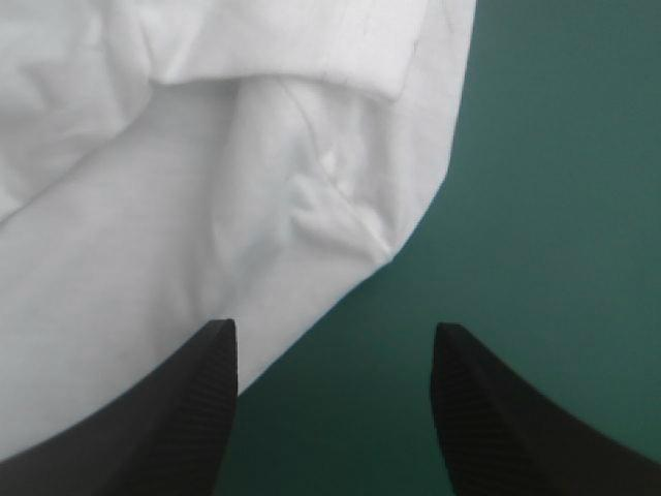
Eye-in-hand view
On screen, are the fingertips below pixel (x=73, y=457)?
No.
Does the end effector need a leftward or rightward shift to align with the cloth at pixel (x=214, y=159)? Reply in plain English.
To bring the tool in line with the cloth at pixel (x=214, y=159), nudge it left.
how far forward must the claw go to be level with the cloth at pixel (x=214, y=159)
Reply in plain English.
To be level with the cloth at pixel (x=214, y=159), the gripper must still advance 47 mm.
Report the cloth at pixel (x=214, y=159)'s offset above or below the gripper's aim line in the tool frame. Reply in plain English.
The TCP, moving up or down in the gripper frame to center on the cloth at pixel (x=214, y=159), needs to go 37 mm up.
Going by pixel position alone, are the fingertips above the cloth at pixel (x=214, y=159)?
No.
